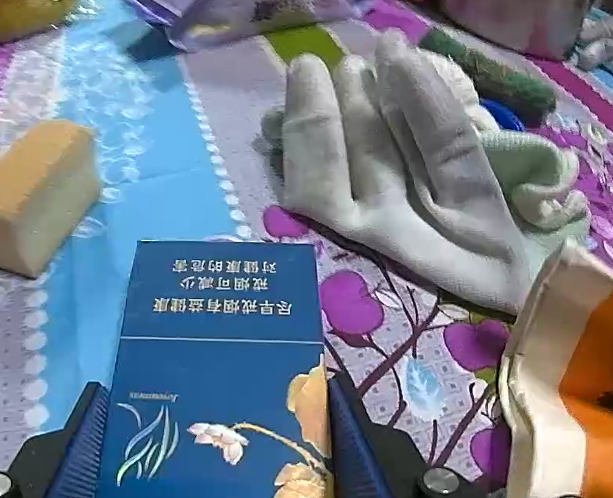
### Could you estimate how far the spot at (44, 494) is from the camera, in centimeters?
6.5

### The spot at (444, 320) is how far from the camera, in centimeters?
15.4

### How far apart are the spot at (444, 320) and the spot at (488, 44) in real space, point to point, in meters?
0.275

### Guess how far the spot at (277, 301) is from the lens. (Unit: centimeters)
13.1

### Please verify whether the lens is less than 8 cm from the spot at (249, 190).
no

